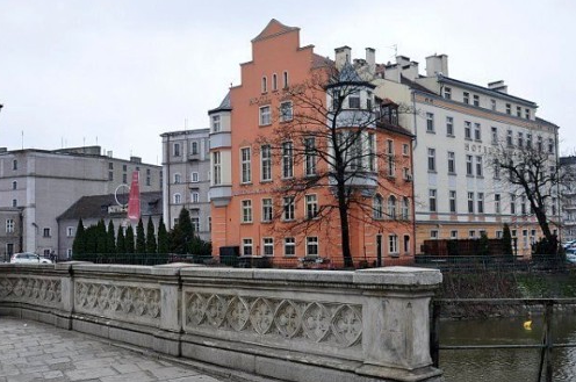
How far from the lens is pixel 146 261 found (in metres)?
43.4

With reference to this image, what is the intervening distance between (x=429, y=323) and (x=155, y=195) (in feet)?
252

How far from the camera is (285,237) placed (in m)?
42.6

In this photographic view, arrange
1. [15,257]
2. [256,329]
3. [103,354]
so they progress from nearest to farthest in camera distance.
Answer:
[256,329] → [103,354] → [15,257]

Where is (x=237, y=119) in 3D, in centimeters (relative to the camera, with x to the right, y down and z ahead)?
(-389, -556, 4758)

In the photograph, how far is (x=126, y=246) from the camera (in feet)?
169

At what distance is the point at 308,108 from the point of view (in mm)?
43339

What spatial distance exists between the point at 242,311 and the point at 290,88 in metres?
35.7

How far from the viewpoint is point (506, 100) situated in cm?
6196

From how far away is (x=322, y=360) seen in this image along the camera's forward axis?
19.9 ft

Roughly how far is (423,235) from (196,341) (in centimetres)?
4264

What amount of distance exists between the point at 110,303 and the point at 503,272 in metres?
31.0

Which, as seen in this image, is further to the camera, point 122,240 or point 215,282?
point 122,240

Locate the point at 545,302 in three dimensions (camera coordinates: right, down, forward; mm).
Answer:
(2446, 1059, 5734)

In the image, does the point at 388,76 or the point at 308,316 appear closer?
the point at 308,316

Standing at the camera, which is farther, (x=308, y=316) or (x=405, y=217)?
(x=405, y=217)

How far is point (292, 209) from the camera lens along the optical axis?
43.8 m

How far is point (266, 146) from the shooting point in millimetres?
38596

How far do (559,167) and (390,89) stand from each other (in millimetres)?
14718

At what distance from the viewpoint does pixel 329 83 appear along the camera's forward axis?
38198 mm

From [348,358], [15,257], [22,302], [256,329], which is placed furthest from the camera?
[15,257]

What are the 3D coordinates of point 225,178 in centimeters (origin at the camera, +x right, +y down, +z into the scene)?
(-485, -100, 4807)

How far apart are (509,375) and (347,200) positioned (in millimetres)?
21286
